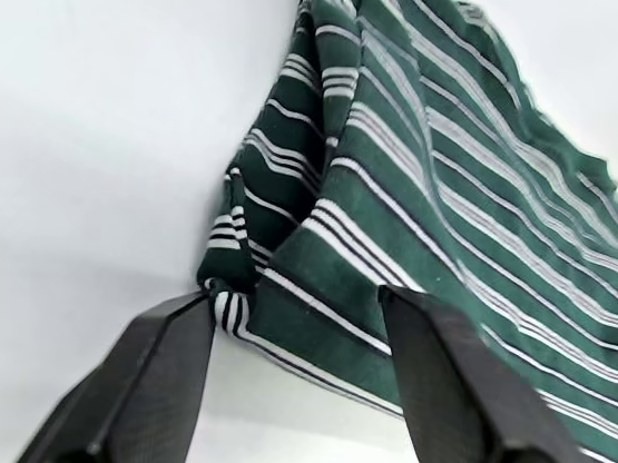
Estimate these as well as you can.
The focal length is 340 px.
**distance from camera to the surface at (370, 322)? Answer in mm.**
104mm.

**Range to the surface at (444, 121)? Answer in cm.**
I'd estimate 19.1cm.

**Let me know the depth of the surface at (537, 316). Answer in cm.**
Somewhere near 19.3cm.

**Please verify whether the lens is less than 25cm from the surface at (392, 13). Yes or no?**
yes

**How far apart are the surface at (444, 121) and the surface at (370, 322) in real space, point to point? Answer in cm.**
Close to 13.7cm.

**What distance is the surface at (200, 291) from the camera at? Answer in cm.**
9.9cm or so.

